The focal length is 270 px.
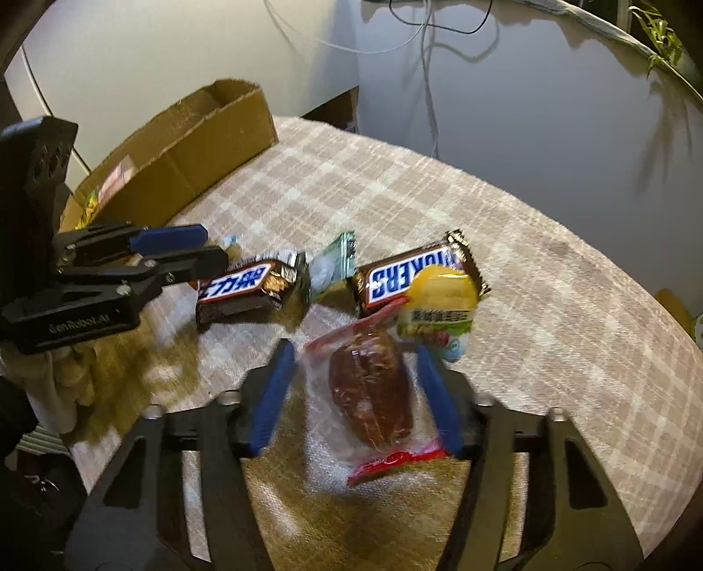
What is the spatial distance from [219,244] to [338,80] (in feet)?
1.89

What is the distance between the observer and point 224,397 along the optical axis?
7.1cm

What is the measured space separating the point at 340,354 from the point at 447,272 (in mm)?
63

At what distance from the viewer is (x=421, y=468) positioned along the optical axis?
0.331 ft

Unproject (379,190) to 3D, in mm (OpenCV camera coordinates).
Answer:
(20, -64, 188)

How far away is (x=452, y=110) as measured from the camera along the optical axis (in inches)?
19.17

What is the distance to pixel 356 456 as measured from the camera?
108 mm

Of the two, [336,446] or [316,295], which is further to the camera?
[316,295]

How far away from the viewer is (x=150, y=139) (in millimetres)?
250

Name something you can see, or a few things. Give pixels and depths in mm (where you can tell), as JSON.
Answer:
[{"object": "plaid tablecloth", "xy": [527, 264], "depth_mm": 144}, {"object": "clear-wrapped brown snack", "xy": [374, 395]}]

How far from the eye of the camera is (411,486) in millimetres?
97

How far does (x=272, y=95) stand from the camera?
0.43m

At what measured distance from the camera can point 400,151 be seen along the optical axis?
0.692 feet

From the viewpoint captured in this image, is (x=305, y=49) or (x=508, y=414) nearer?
(x=508, y=414)

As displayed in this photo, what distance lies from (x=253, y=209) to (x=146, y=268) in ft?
0.35

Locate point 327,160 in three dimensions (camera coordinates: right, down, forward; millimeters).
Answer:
(-21, -100, 214)

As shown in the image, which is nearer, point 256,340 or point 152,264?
point 152,264

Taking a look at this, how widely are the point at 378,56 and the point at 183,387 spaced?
2.328 feet
